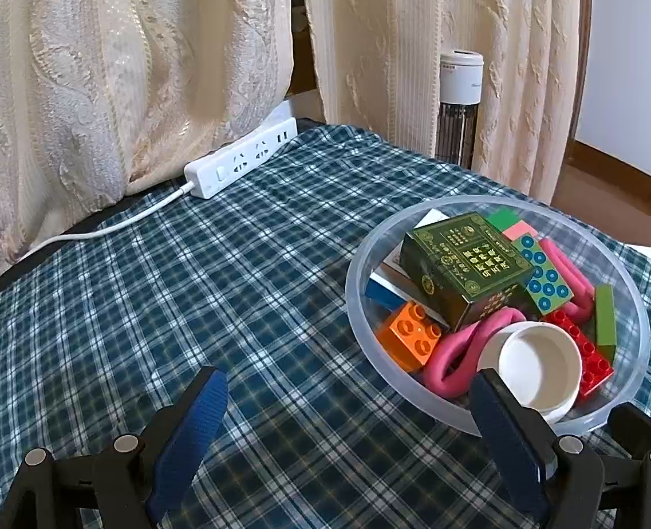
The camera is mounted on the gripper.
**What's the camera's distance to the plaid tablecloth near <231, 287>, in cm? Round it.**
roughly 29 centimetres

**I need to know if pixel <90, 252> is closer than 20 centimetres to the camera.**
no

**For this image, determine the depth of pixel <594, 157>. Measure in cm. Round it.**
roughly 190 centimetres

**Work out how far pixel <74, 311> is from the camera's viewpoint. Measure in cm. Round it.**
roughly 29 centimetres

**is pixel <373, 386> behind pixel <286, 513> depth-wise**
yes

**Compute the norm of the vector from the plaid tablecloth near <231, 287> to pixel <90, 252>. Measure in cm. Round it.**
roughly 23 centimetres

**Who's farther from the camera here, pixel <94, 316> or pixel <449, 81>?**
pixel <449, 81>

